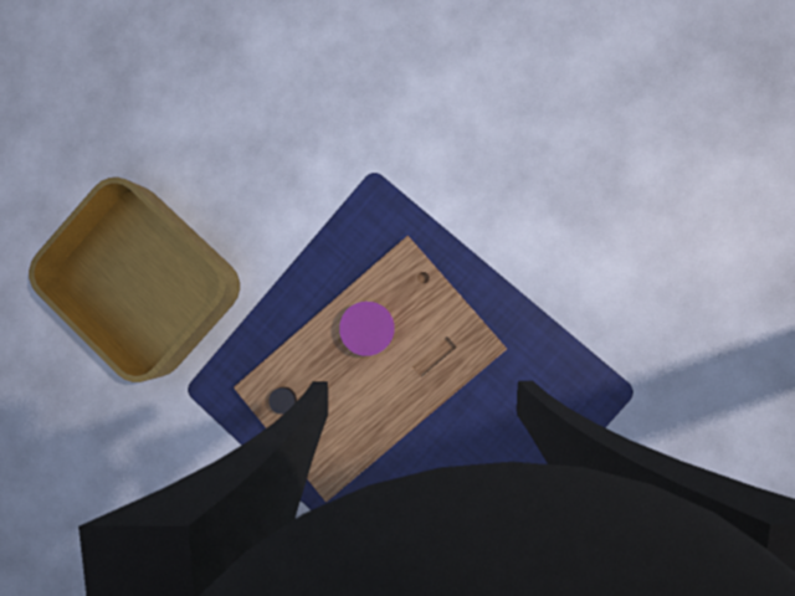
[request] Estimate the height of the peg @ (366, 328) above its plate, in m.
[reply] 0.010
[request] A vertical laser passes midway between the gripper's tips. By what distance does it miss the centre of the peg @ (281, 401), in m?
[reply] 0.126
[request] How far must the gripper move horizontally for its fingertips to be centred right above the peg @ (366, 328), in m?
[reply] 0.050
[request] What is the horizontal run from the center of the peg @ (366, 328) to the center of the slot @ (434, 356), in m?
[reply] 0.059
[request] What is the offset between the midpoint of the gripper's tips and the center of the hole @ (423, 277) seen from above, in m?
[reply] 0.057
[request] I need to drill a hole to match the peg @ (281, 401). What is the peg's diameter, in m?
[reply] 0.022
